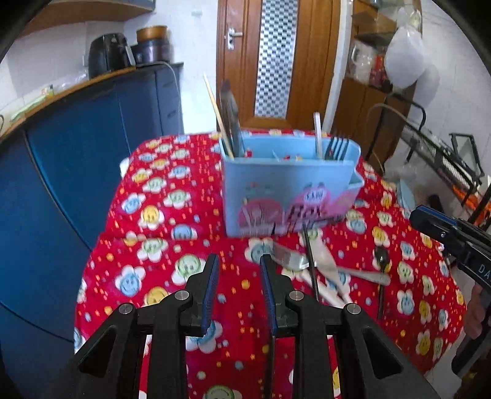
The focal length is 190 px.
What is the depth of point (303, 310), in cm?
6.8
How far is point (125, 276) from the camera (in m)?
0.183
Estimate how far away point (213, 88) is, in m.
1.213
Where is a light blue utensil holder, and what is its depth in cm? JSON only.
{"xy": [270, 195], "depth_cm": 19.6}
